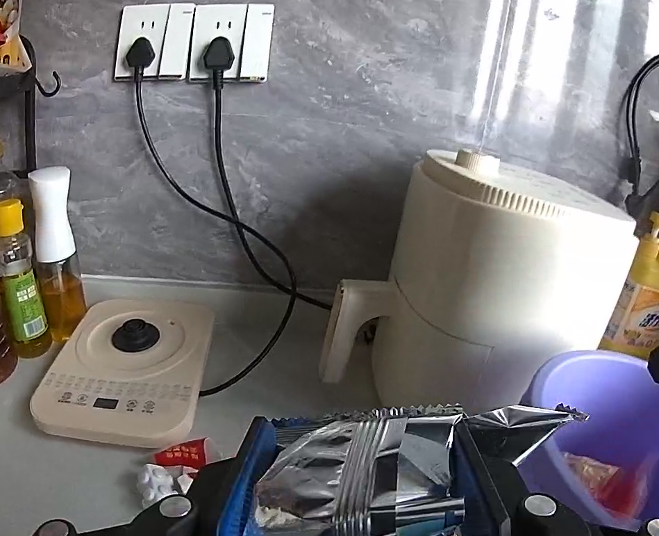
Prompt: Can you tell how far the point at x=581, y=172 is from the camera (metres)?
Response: 0.494 m.

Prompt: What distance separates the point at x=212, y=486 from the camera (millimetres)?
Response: 82 mm.

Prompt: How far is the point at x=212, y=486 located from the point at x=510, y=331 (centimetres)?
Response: 27.9 cm.

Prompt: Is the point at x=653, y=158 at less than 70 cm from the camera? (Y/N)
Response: Y.

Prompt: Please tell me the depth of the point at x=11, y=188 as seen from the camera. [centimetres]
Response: 38.2 cm.

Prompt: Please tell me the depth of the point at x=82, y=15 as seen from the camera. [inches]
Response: 14.6 in.

